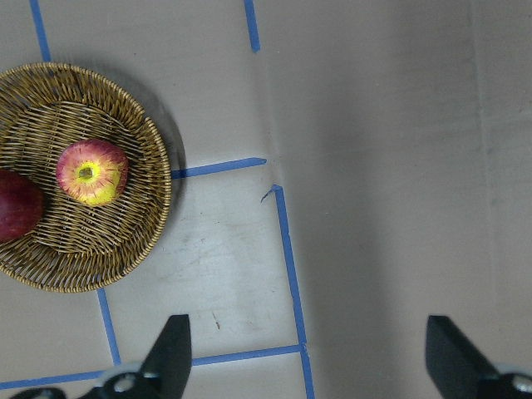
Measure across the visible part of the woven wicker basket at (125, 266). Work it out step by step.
Physical size ≈ 24.3 cm
Edges: (86, 68), (86, 291)
Size in the image = 291 - 68 = 223 px
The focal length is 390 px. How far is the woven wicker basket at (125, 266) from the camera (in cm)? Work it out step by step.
Depth = focal length · physical size / size in the image = 390 · 24.3 / 223 = 42.5 cm
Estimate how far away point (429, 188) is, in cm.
44.9
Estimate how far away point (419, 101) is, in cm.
43.2
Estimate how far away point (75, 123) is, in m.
0.442
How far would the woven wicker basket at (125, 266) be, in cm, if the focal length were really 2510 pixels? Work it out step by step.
Depth = focal length · physical size / size in the image = 2510 · 24.3 / 223 = 273.5 cm
